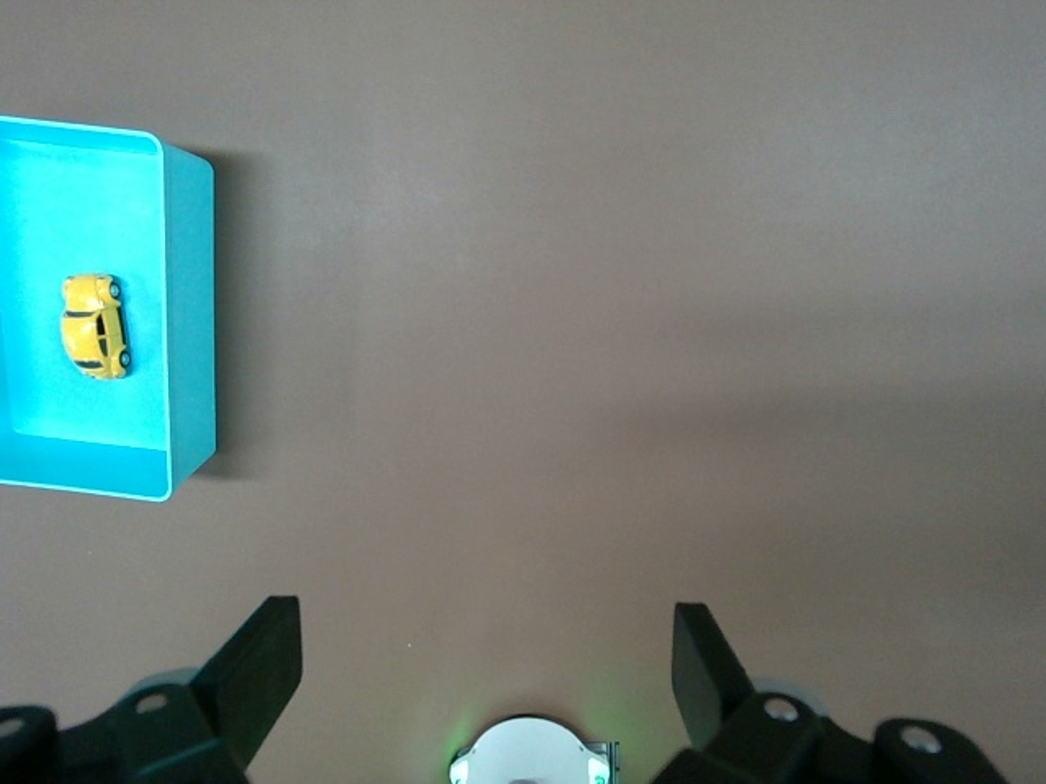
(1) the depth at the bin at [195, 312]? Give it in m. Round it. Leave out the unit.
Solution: 0.59
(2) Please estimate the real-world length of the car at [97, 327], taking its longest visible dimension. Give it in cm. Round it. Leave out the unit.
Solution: 10
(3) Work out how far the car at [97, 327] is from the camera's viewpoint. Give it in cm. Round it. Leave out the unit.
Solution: 61
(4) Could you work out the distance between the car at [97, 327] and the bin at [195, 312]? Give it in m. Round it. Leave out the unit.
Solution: 0.11
